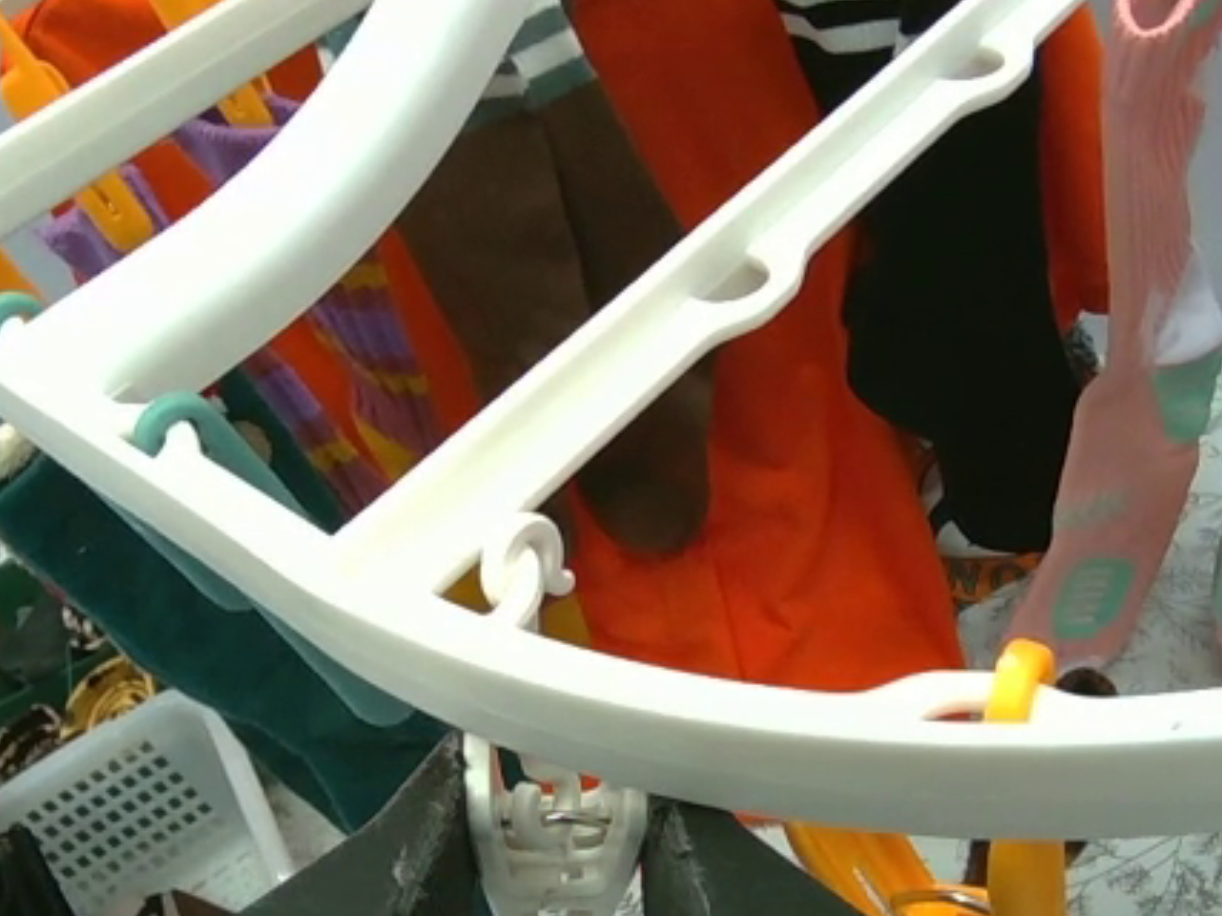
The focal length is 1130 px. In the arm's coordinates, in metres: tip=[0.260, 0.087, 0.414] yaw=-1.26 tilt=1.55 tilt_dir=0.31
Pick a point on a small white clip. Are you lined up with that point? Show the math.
Small white clip: at (565, 840)
Spot straight below the gripper: (559, 762)
Error right in the picture ≈ 0.006 m
Error up in the picture ≈ -0.019 m
Picture right, in the arm's axes = (cos(yaw), sin(yaw)) = (cos(-1.26), sin(-1.26)) = (0.306, -0.952)
Picture up, in the arm's axes = (-sin(yaw), cos(yaw)) = (0.952, 0.306)
Move = error right · picture right + error up · picture up = 0.006 · (0.306, -0.952) + (-0.019) · (0.952, 0.306) = (-0.016, -0.012) m
Goal = tip + move = (0.260, 0.087) + (-0.016, -0.012) = (0.244, 0.075) m
Length of the move = √((-0.016)² + (-0.012)²) = 0.02000 m
Lined up (within 0.02 m)? 0.02000 ≥ 0.02, so no
